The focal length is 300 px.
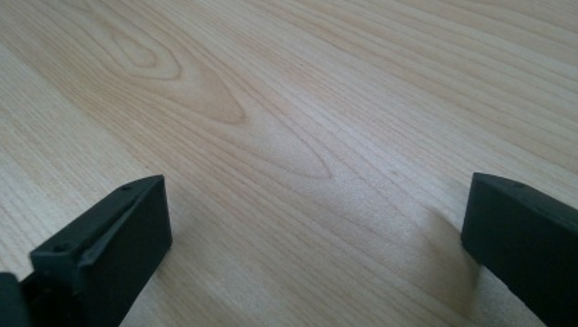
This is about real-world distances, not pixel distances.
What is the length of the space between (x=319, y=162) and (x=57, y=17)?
147 millimetres

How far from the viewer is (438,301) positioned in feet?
0.295

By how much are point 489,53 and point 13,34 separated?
8.62 inches

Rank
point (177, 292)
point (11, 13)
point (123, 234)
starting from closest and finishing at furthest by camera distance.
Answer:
point (123, 234), point (177, 292), point (11, 13)

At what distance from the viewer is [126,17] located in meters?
0.145

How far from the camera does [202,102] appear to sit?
0.400ft

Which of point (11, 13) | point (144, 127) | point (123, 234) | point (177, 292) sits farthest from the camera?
point (11, 13)

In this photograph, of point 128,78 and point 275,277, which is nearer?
point 275,277

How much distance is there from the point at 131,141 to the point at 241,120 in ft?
0.139

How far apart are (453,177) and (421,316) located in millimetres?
49

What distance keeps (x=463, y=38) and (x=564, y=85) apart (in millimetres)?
45

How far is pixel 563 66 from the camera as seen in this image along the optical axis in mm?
132

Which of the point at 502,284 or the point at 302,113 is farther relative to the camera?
the point at 302,113

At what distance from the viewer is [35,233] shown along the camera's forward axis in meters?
0.099

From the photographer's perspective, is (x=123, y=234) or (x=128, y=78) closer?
(x=123, y=234)

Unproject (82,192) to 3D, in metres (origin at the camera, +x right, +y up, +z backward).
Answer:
(-0.072, -0.010, -0.105)

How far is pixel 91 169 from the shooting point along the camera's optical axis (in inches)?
4.28

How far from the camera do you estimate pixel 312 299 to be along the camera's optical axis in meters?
0.090

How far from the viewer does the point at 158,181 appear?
76mm

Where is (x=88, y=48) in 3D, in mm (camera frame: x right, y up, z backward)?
(-91, 53, -136)

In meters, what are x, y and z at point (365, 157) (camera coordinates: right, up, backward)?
(0.028, 0.002, -0.111)

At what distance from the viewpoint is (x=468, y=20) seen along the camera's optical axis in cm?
14.5
